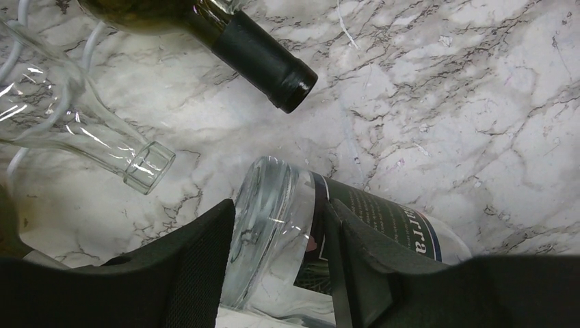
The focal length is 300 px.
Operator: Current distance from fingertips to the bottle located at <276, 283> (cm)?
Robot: 4 cm.
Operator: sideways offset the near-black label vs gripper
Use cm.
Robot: Right by 7 cm.
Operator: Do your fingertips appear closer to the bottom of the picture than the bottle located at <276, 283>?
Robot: No.
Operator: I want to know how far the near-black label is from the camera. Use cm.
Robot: 16 cm.
